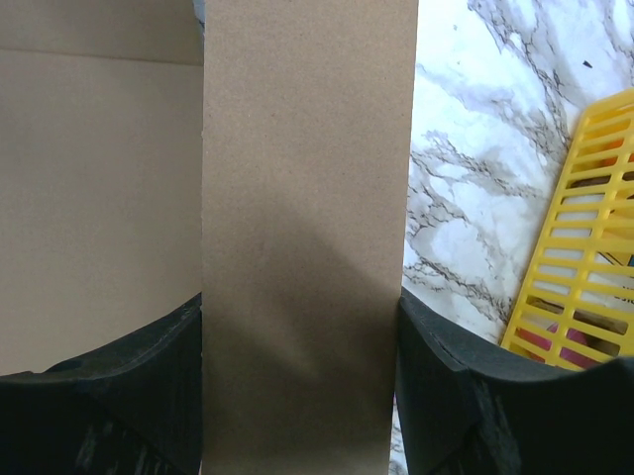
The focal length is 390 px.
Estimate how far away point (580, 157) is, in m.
0.32
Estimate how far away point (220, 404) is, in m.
0.12
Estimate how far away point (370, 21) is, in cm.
10.9
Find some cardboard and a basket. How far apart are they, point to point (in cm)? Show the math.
Cardboard: pixel (309, 79), depth: about 10.8 cm
Basket: pixel (571, 322), depth: about 27.7 cm
Difference across the image: about 21.1 cm
Depth difference = 27.7 - 10.8 = 16.9 cm
Total distance = sqrt(difference across the image^2 + depth difference^2) = sqrt(21.1^2 + 16.9^2) = 27.0 cm
